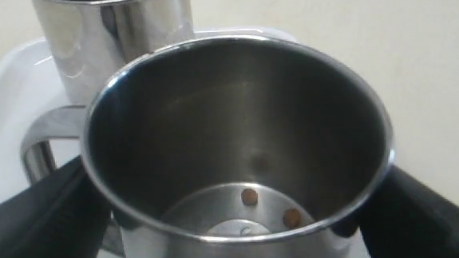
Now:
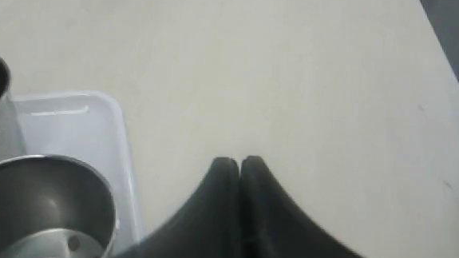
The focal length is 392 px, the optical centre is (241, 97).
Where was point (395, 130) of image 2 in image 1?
out of view
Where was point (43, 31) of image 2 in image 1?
out of view
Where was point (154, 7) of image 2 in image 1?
out of view
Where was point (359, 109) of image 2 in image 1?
out of view
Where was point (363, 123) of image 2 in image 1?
out of view
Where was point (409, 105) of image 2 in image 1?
out of view
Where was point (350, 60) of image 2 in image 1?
out of view
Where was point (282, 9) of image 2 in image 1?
out of view
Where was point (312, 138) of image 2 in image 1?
out of view
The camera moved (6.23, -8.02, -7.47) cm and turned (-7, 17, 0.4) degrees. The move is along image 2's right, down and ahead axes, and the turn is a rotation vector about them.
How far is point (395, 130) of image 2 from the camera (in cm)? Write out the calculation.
Match in image 1: out of view, so can't triangulate
Depth: about 40.0 cm
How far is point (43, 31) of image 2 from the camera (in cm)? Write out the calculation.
Match in image 1: out of view, so can't triangulate
Depth: about 40.7 cm
